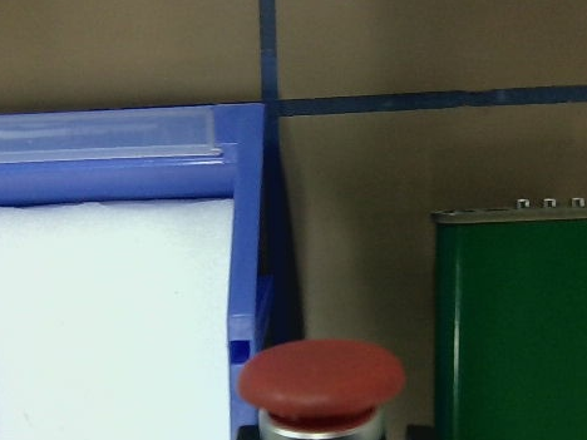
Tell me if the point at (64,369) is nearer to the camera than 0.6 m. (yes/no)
Yes

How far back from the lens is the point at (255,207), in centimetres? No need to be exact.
27

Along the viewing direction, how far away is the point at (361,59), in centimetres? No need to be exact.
36

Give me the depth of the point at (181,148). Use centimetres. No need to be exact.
30

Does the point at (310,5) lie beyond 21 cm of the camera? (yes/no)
Yes

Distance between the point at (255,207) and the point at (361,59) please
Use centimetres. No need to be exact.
14

